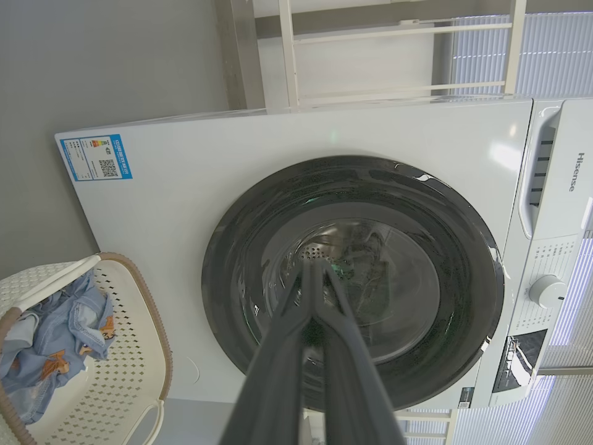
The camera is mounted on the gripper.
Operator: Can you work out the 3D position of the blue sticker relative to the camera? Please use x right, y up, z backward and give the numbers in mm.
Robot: (-326, 89, -445)
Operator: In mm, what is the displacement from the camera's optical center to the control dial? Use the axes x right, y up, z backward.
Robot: (343, -115, -452)
